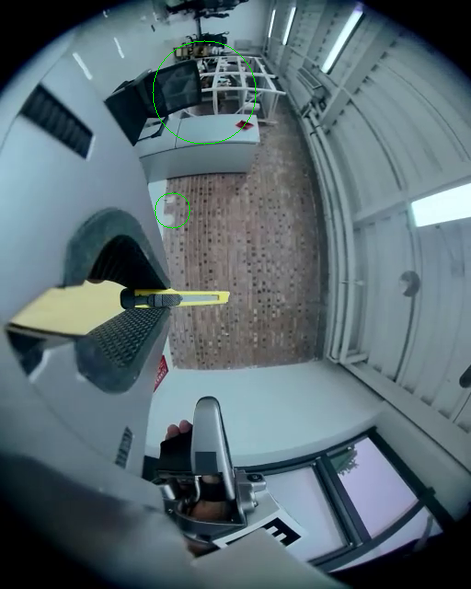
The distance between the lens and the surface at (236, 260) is 1.60 meters.
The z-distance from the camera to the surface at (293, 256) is 1.61 meters.
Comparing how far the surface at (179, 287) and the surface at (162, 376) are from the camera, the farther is the surface at (179, 287).
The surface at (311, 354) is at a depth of 1.77 meters.
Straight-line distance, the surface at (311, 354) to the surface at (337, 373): 0.44 meters.
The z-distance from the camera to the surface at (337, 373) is 1.42 meters.
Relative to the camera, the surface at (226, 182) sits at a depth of 1.46 meters.
